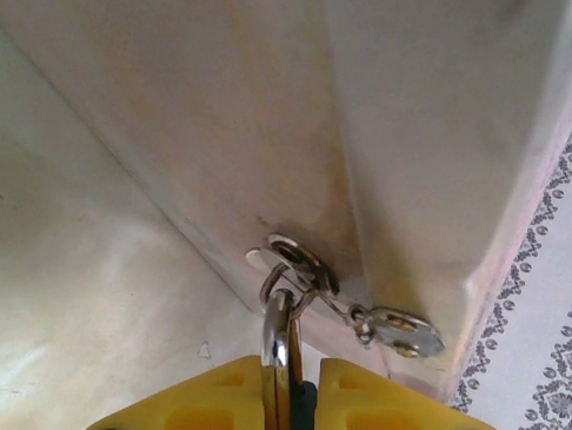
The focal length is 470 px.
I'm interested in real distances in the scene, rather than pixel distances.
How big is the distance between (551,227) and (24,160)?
713mm

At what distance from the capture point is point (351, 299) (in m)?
0.089

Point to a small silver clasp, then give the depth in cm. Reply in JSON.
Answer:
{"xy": [400, 331], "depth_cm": 8.4}

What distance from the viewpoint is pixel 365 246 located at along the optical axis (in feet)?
0.233

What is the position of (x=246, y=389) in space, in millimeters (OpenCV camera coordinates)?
(-7, 29, 77)

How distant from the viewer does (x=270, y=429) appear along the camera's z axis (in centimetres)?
7.2

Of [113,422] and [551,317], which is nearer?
[113,422]

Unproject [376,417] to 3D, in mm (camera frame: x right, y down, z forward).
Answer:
(14, 31, 71)

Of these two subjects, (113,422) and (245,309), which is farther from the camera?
(245,309)

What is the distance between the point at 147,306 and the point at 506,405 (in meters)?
0.620

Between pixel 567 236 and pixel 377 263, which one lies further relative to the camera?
pixel 567 236

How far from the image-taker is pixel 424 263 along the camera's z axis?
0.067m

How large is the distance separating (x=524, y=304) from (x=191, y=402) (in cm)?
67.3

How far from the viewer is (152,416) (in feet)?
0.221

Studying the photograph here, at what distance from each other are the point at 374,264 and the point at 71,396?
101 millimetres

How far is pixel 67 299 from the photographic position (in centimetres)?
11.4

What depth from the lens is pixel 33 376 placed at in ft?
0.373

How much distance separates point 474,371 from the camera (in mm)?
636
